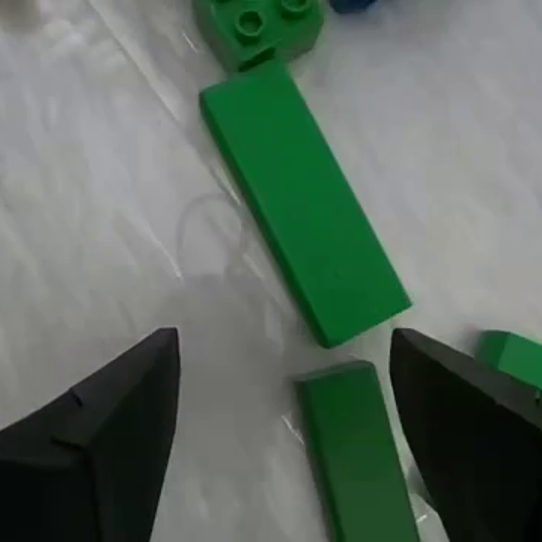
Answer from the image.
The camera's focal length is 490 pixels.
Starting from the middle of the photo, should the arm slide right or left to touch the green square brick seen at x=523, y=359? right
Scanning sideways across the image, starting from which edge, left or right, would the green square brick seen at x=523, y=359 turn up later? left
